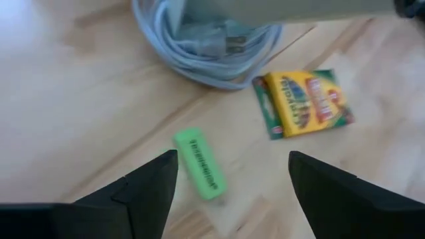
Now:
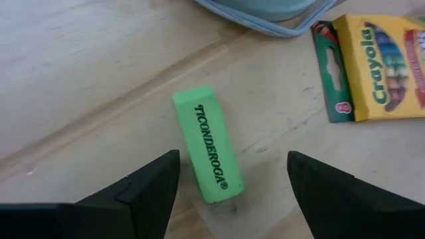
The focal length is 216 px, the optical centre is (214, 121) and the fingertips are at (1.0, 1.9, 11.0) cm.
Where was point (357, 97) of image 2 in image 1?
[284, 122]
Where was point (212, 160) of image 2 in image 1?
[205, 173]
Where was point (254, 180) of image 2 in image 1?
[231, 182]
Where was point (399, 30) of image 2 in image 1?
[301, 79]
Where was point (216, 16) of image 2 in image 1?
[191, 81]
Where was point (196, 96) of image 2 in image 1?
[190, 135]
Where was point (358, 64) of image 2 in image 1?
[282, 102]
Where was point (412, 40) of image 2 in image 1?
[309, 85]
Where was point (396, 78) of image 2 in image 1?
[304, 108]
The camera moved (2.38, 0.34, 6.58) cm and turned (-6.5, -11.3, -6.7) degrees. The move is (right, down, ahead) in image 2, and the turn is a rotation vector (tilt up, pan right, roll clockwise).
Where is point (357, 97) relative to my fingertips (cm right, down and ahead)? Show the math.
Same point in image 1: (284, 122)
Lens distortion: small
Without the rotation = (284, 122) rotated by (6.5, 11.3, 6.7) degrees = (336, 108)
Disparity in x = 336 - 357 = -21 px
Pixels from centre = 336 - 214 = 122 px
Depth = (focal length * move right - pixels from centre * move ahead) / disparity = (216 * 2.38 - 122 * 6.58) / (-21) = (514.08 - 802.76) / (-21) = -288.68 / (-21) = 13.7 cm
Right of the camera: about 9.2 cm
Down from the camera: about -1.5 cm
Offset = (right, down, depth) - fingertips = (9.2, -1.5, 13.7) - (1.0, 1.9, 11.0) = (8.2, -3.4, 2.7) cm
Between the fingers? no
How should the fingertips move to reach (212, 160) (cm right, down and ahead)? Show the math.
Same point in image 1: (205, 173)
Lens distortion: small
Without the rotation = (205, 173) rotated by (6.5, 11.3, 6.7) degrees = (243, 149)
Disparity in x = 243 - 212 = 31 px
Pixels from centre = 243 - 214 = 29 px
Depth = (focal length * move right - pixels from centre * move ahead) / disparity = (216 * 2.38 - 29 * 6.58) / 31 = (514.08 - 190.82) / 31 = 323.26 / 31 = 10.4 cm
Right of the camera = (x - centre x) * depth / focal length = (212 - 214) * 10.4 / 216 = -0.1 cm
Down from the camera = (y - centre y) * depth / focal length = (160 - 121) * 10.4 / 216 = 1.9 cm
Offset = (right, down, depth) - fingertips = (-0.1, 1.9, 10.4) - (1.0, 1.9, 11.0) = (-1.1, 0.0, -0.6) cm
Between the fingers? yes
